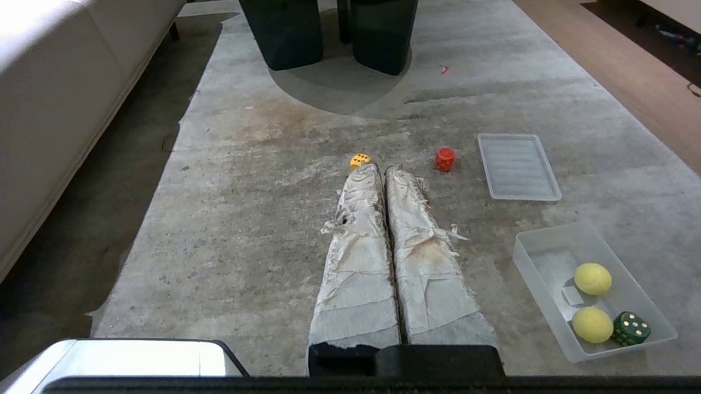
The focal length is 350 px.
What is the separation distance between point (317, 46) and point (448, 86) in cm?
55.4

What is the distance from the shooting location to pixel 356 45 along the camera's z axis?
140.5cm

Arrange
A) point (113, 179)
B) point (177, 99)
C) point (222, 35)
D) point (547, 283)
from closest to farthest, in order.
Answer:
point (547, 283) → point (113, 179) → point (177, 99) → point (222, 35)

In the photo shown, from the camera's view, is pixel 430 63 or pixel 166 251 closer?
pixel 166 251

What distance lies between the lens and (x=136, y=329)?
2.470ft

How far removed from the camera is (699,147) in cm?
103.3

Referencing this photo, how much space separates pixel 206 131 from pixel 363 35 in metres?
0.686

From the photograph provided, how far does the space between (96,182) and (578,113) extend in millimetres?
1567

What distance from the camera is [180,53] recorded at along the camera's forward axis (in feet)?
5.352

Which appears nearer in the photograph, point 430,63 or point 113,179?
point 113,179

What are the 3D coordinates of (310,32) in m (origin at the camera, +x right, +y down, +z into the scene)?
(-0.159, -0.655, 1.368)

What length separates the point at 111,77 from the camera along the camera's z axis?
1063mm

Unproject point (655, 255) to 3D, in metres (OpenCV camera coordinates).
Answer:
(0.704, 0.129, 0.799)

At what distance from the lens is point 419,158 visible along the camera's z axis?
105.3cm

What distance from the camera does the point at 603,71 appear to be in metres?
1.339

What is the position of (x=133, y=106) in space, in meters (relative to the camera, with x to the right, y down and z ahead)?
(-0.843, -0.361, 1.354)

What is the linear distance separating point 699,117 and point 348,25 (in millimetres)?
1333

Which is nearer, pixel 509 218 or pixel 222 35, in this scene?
pixel 509 218

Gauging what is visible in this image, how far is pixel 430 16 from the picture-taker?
68.85 inches

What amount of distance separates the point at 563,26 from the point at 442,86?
805mm

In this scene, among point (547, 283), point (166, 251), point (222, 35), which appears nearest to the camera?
point (547, 283)

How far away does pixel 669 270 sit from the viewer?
0.771 metres

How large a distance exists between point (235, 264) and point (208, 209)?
0.692 feet
